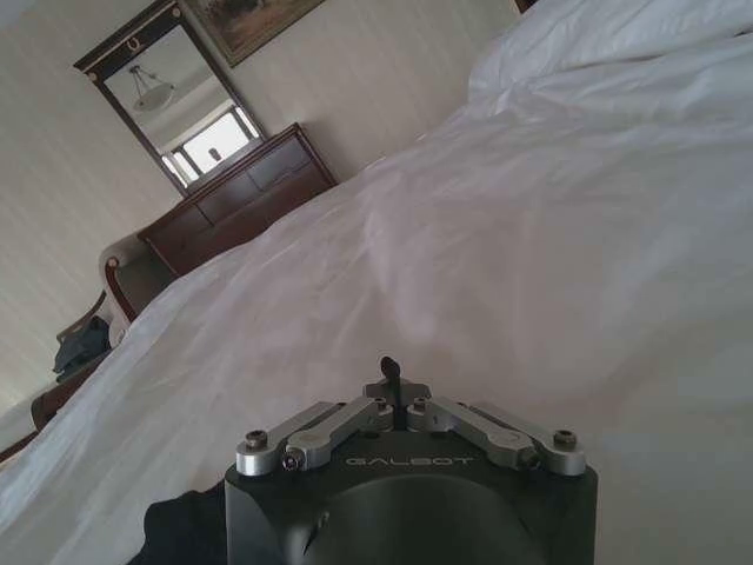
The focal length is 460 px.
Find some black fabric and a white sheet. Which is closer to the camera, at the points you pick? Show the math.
Black fabric: at (87, 341), depth ≈ 282.9 cm
White sheet: at (547, 259), depth ≈ 28.4 cm
Depths: 28.4 < 282.9
Closer: white sheet
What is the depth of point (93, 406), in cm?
60.3
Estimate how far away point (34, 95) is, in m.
2.857
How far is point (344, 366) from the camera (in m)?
0.317
